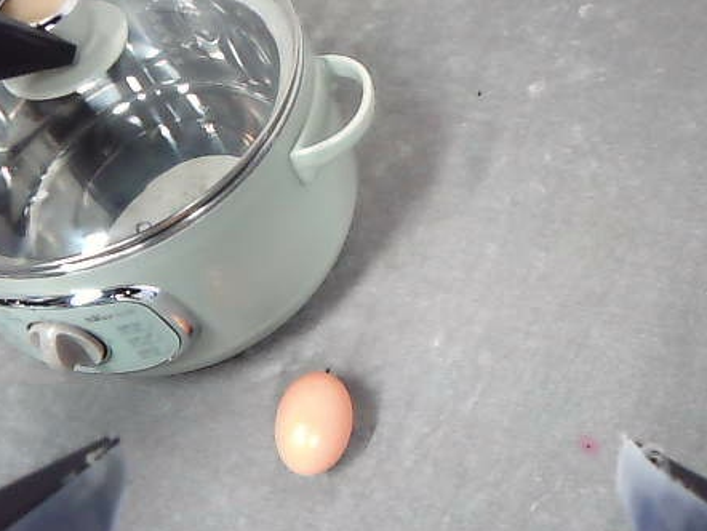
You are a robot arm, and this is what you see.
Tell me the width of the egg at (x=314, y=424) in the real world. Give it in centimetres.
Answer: 4.3 cm.
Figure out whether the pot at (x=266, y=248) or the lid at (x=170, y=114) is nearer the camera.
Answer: The pot.
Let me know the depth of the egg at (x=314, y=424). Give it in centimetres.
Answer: 38.5 cm.
